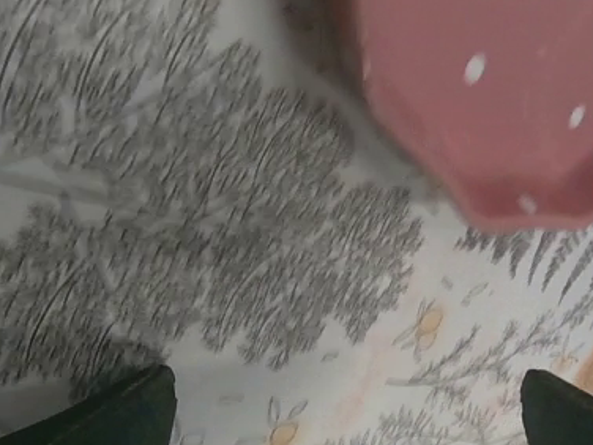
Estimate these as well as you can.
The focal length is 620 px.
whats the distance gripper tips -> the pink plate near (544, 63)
roughly 10.0 centimeters
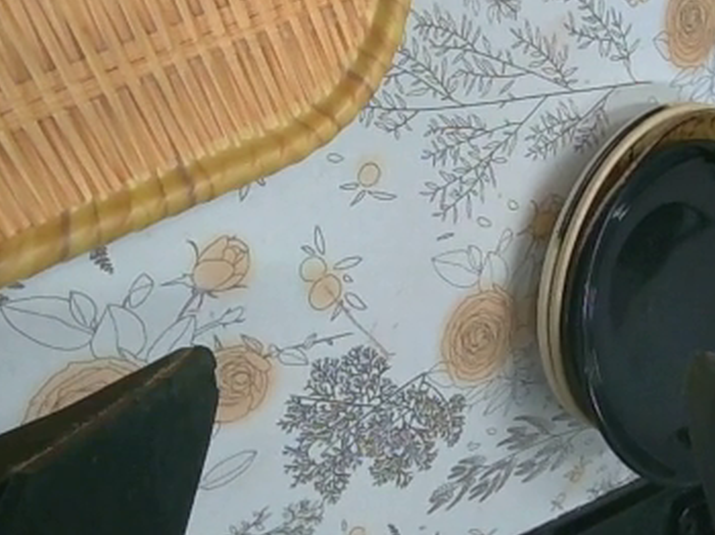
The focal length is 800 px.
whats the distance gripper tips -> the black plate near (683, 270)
roughly 23.7 centimeters
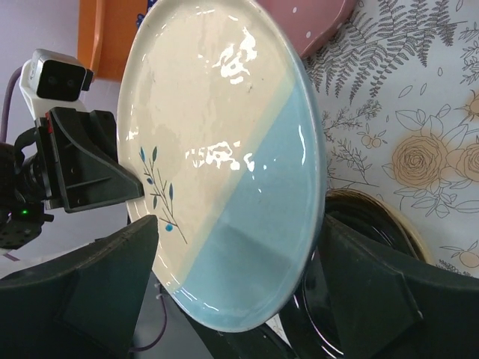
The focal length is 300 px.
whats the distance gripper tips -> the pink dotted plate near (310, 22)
roughly 25.4 centimeters
